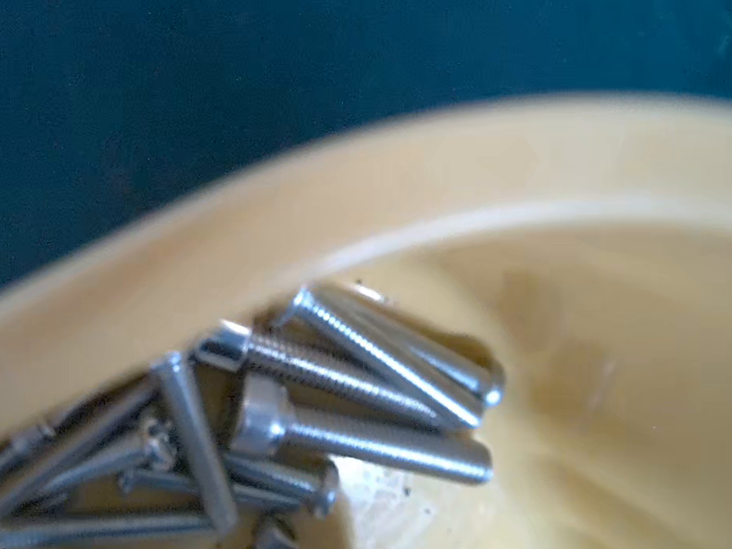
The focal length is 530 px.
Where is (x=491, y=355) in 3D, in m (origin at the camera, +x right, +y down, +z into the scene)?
(0.020, 0.013, 0.099)

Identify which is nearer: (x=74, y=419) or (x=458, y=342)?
(x=74, y=419)

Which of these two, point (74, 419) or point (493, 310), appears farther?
point (493, 310)

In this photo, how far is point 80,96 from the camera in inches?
2.85

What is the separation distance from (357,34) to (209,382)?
0.185 ft

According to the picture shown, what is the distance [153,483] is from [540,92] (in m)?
0.087

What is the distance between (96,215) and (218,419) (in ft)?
0.123

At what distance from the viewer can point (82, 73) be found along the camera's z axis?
0.072 m

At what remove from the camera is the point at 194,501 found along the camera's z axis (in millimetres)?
87

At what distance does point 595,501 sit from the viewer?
0.100 metres

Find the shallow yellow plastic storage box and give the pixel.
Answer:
(529, 161)

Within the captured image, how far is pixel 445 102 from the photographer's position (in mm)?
92

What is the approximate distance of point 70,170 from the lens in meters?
0.073

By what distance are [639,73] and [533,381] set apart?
0.163ft

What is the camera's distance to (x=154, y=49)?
0.075 m

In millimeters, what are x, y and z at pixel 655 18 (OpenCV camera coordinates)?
(43, -38, 101)

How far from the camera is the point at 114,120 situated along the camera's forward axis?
0.245 feet
